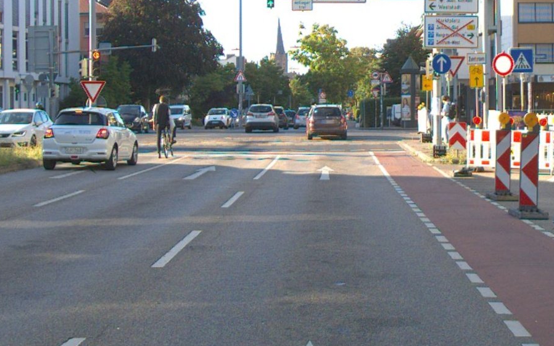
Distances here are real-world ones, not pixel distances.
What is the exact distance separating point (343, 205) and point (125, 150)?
36.0ft

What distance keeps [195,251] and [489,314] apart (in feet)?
13.6

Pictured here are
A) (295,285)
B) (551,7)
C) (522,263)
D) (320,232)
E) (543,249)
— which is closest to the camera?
(295,285)

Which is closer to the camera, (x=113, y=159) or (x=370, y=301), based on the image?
(x=370, y=301)

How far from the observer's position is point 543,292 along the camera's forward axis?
28.0 ft

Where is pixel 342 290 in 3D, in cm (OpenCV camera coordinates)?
(56, 95, 856)

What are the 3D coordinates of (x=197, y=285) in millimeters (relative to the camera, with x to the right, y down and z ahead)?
(-703, 949, 8972)

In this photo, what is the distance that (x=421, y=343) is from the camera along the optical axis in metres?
6.78

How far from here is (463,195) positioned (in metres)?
18.2

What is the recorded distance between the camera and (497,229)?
508 inches

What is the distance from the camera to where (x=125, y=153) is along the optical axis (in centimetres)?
2605

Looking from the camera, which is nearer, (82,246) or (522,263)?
(522,263)

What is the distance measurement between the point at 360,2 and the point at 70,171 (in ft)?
47.1

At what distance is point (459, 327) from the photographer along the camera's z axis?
7151 millimetres

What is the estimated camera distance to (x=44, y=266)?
9988 mm

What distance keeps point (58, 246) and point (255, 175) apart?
11899mm

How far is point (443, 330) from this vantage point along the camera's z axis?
706cm

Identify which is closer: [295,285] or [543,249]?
[295,285]

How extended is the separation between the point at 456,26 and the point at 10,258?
26.5 m

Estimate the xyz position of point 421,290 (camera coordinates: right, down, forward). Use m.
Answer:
(1.25, 0.97, 8.60)

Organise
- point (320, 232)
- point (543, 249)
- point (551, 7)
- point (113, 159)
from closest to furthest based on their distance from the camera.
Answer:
point (543, 249) → point (320, 232) → point (113, 159) → point (551, 7)

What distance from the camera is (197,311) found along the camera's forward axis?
25.7 ft

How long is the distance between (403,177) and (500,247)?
11.7 m
